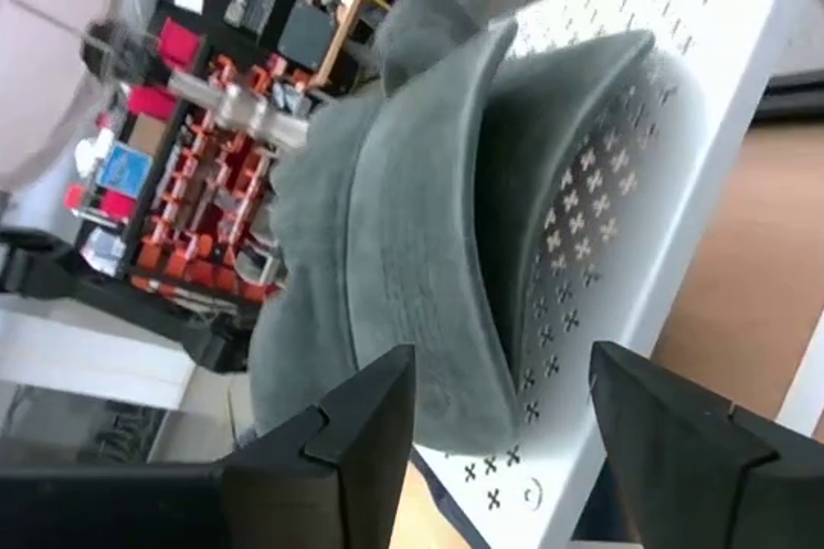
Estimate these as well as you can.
Measured from the fingertips, the white perforated stand at (640, 183) is eighty-three millimetres away.
